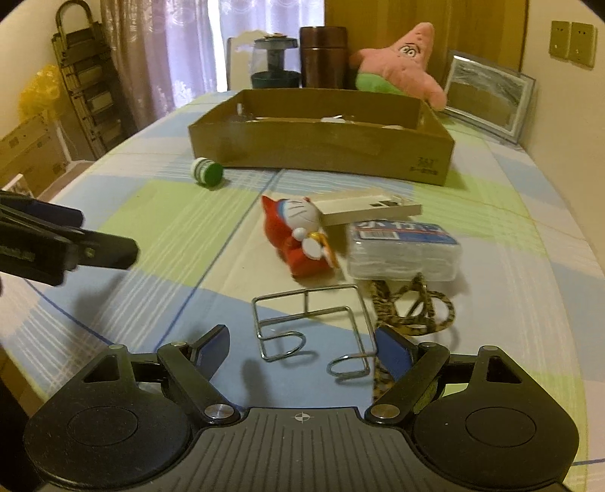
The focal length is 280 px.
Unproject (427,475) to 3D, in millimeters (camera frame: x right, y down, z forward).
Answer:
(23, 38, 37)

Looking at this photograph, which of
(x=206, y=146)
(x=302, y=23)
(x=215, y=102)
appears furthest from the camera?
(x=302, y=23)

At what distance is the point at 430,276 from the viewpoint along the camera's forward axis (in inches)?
7.38

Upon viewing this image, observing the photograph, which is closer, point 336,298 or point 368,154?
point 336,298

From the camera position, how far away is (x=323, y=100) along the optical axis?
0.452 metres

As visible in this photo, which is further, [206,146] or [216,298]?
[206,146]

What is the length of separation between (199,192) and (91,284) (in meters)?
0.164

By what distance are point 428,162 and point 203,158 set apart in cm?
27.3

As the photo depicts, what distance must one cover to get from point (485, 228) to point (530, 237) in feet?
0.225

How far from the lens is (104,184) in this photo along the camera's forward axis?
13.83 inches

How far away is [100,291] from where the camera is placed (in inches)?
8.35

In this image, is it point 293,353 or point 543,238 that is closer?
point 293,353

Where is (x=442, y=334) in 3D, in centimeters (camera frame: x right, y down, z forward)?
(10.0, 5.1, 18.0)

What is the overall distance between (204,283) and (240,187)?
0.146 m

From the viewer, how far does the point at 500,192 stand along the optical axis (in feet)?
1.038

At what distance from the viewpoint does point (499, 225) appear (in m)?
0.266

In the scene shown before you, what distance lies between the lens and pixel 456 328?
18.2 centimetres

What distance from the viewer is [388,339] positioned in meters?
0.110

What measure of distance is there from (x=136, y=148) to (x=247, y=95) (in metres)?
0.232

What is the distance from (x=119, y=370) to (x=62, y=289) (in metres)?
0.241

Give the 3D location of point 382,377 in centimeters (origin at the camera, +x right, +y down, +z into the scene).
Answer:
(4.8, 6.9, 15.5)

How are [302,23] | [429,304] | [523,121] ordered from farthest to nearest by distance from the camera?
[302,23] > [523,121] > [429,304]

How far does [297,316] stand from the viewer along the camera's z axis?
0.196 metres
